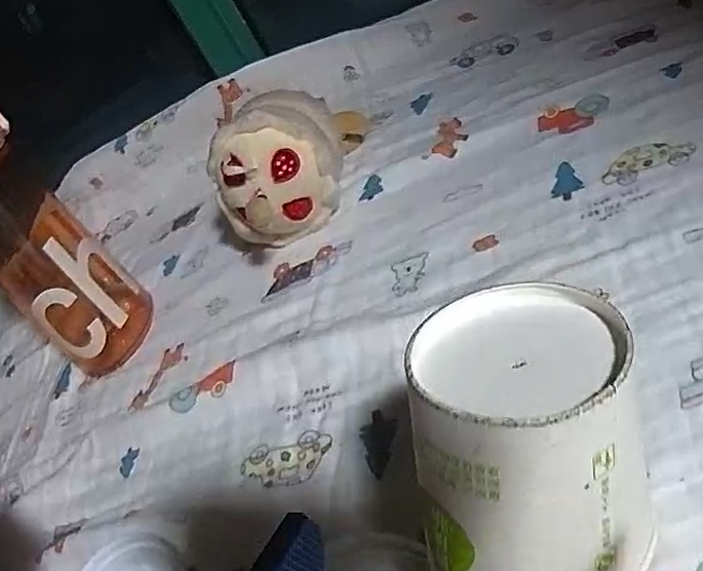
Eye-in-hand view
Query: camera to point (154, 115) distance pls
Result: approximately 56.0 cm
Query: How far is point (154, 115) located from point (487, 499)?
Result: approximately 52.4 cm
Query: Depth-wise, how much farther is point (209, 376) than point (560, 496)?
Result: approximately 21.5 cm
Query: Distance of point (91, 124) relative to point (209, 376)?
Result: approximately 36.4 cm
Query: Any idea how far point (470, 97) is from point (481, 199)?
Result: approximately 12.5 cm
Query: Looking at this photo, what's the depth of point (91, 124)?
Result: approximately 57.9 cm
